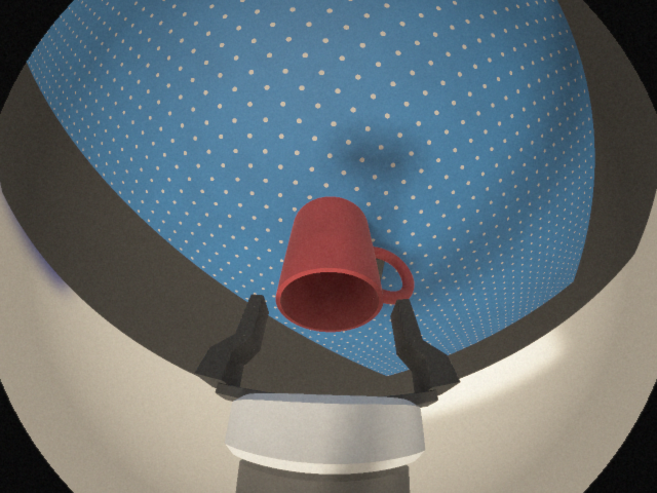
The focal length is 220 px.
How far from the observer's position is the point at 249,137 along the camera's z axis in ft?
0.485

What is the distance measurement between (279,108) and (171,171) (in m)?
0.117

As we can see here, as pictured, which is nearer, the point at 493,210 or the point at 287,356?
the point at 493,210

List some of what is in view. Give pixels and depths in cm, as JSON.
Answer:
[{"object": "mug", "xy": [341, 250], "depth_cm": 12.8}]

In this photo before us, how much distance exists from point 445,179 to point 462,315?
0.249 metres

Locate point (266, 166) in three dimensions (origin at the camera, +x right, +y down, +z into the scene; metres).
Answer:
(-0.050, -0.064, 0.164)

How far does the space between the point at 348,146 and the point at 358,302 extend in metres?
0.119

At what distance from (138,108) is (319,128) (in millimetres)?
173

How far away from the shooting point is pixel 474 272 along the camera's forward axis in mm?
238

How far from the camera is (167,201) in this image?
0.181 metres

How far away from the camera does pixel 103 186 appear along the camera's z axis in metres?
0.869

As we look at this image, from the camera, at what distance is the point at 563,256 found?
0.723ft

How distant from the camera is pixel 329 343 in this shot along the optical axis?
34.7cm

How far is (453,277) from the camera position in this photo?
24.3 cm

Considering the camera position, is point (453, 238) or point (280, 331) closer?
point (453, 238)

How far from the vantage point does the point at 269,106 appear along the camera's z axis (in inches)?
5.25

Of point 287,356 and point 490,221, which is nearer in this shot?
point 490,221

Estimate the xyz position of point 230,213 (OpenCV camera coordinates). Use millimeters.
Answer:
(-92, -31, 191)
